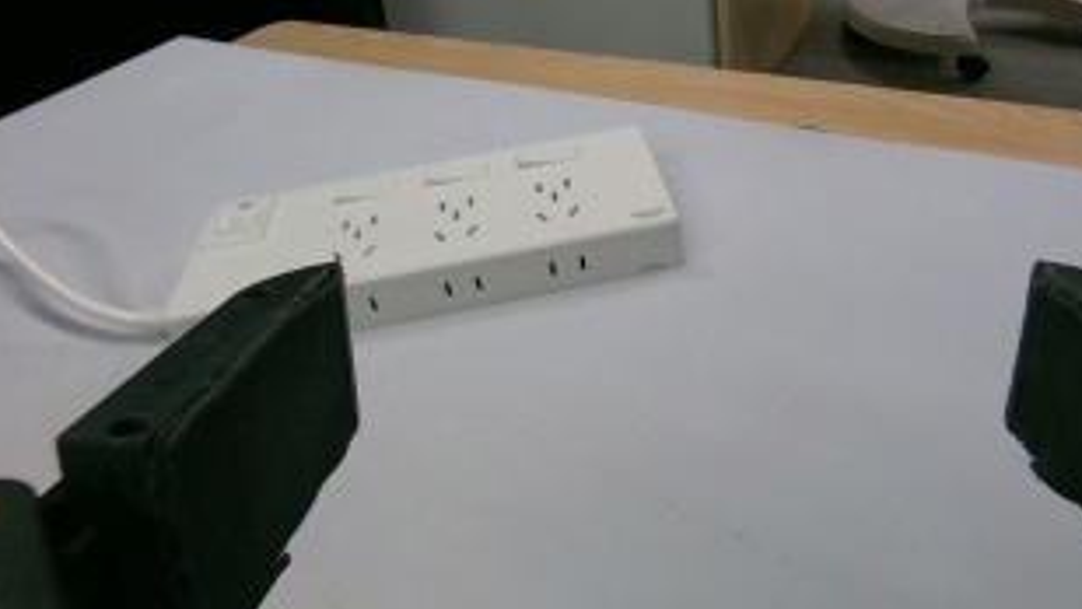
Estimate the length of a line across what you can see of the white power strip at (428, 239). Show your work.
True span ≈ 21.2 cm
Edge pixels: (176, 287), (668, 195)
Span in the image = √((668 - 176)² + (287 - 195)²) = 501 px
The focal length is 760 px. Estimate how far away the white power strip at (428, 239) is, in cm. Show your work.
Depth = focal length · true span / span in the image = 760 · 21.2 / 501 = 32.2 cm
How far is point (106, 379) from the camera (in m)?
0.314
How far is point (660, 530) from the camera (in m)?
0.227
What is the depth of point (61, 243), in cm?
40.9
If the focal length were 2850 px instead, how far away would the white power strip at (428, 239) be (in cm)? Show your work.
Depth = focal length · true span / span in the image = 2850 · 21.2 / 501 = 120.6 cm
